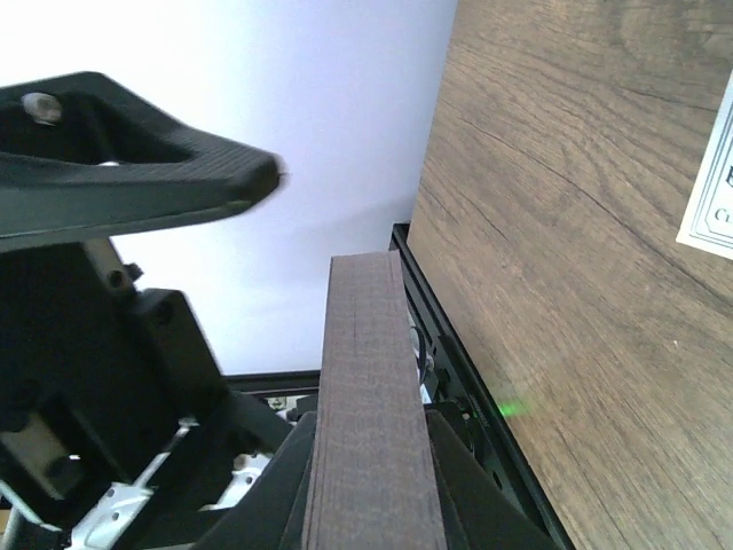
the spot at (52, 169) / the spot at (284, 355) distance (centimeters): 66.5
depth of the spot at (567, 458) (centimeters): 28.0
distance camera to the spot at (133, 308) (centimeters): 14.4
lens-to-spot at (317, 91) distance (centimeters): 49.4
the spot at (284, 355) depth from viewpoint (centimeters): 72.1
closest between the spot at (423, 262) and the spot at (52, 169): spot at (52, 169)
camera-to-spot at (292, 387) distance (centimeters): 69.0
